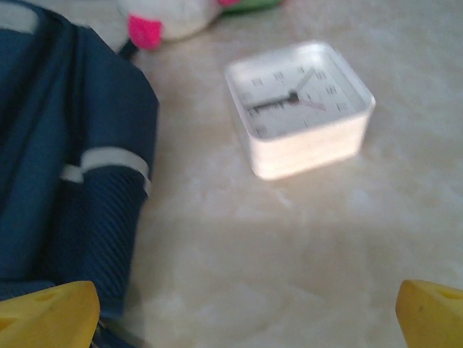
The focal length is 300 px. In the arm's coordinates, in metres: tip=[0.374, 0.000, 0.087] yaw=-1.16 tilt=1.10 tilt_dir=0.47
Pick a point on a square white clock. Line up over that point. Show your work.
Square white clock: at (299, 109)
Spot straight below the gripper: (266, 342)
Offset right in the image ~ 0.031 m
Offset up in the image ~ 0.136 m
Image right, in the arm's axes = (cos(yaw), sin(yaw)) = (cos(-1.16), sin(-1.16)) = (0.399, -0.917)
Image up, in the arm's axes = (-sin(yaw), cos(yaw)) = (0.917, 0.399)
Move = offset right * image right + offset up * image up = 0.031 * (0.399, -0.917) + 0.136 * (0.917, 0.399) = (0.137, 0.026) m
Goal = tip + move = (0.374, 0.000) + (0.137, 0.026) = (0.511, 0.026) m
Length of the move = sqrt(0.137**2 + 0.026**2) = 0.139 m
Lined up already (within 0.02 m)? 0.139 >= 0.02, so no
